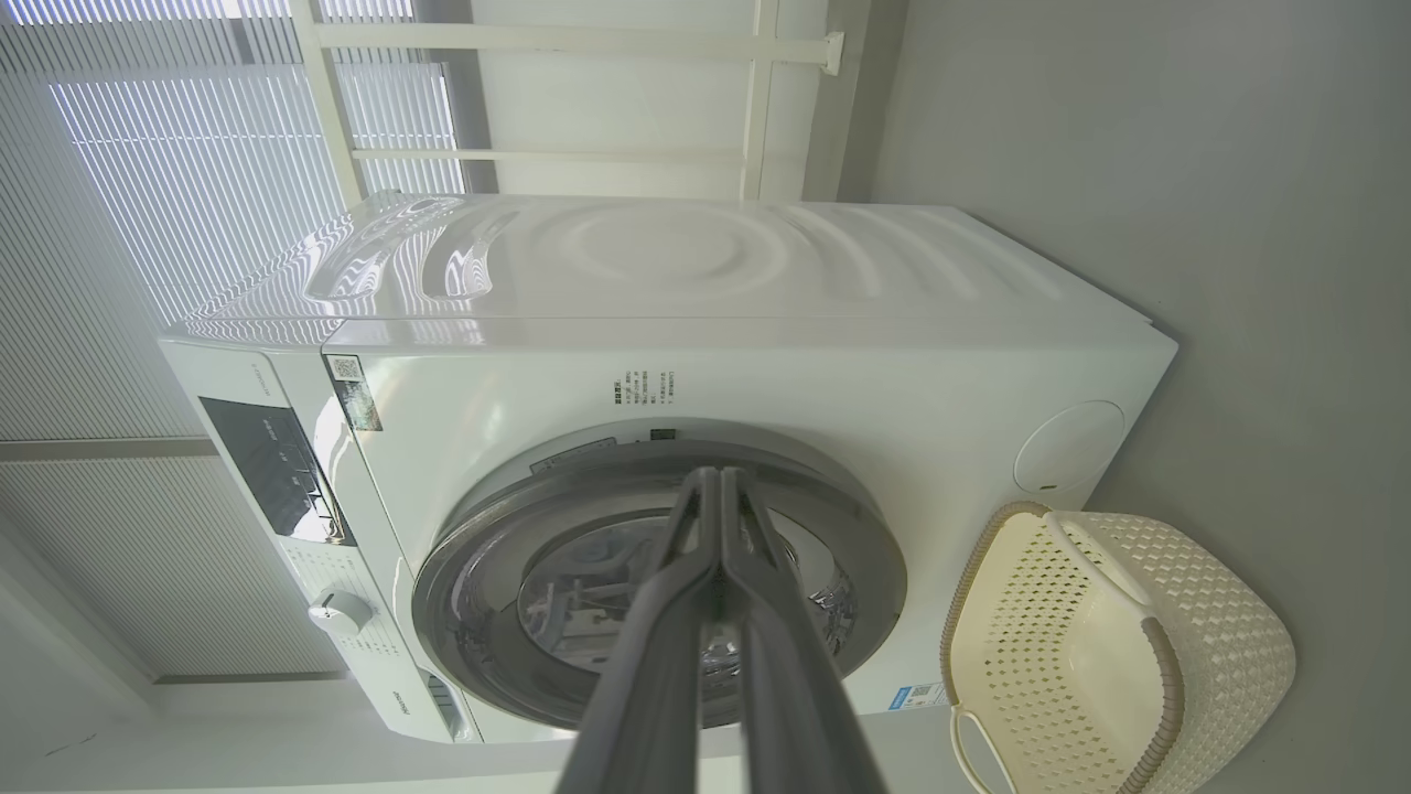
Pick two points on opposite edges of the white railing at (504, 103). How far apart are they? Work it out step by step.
True size ≈ 87.1 cm
Edges: (314, 103), (768, 103)
Size in pixels = 768 - 314 = 454 px
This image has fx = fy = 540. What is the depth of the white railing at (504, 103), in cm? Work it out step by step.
Depth = focal length · true size / size in pixels = 540 · 87.1 / 454 = 103.6 cm
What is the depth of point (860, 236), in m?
0.636
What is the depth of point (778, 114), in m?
1.152
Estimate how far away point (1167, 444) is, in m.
0.480
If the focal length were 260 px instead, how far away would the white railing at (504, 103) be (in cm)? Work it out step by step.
Depth = focal length · true size / size in pixels = 260 · 87.1 / 454 = 49.9 cm
